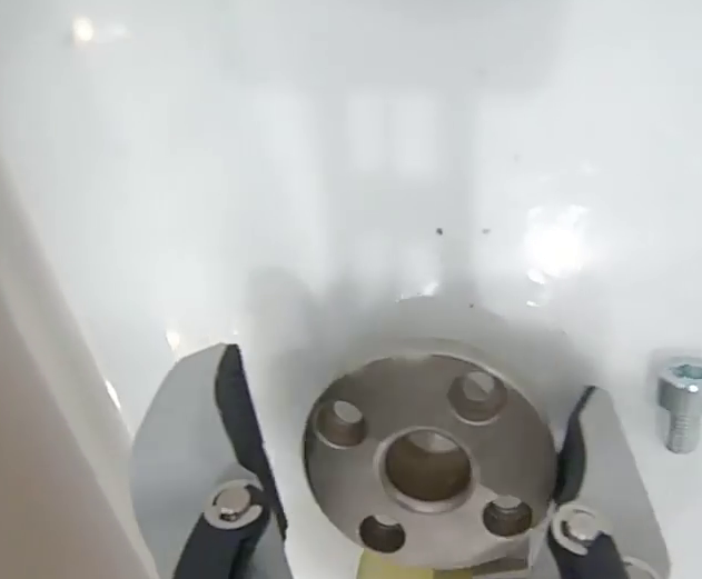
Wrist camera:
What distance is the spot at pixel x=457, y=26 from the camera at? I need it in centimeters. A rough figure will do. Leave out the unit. 11
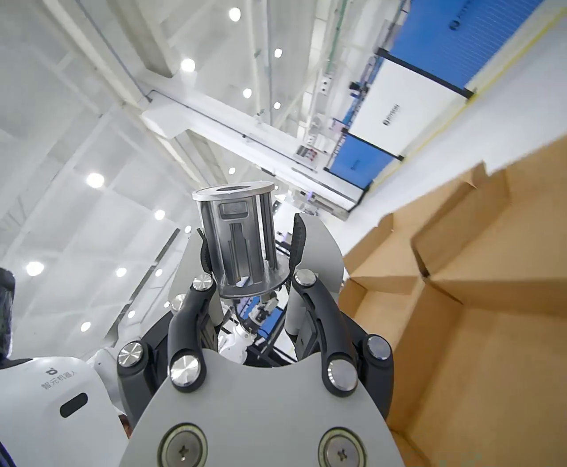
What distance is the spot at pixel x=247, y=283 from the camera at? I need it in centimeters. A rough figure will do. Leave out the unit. 11
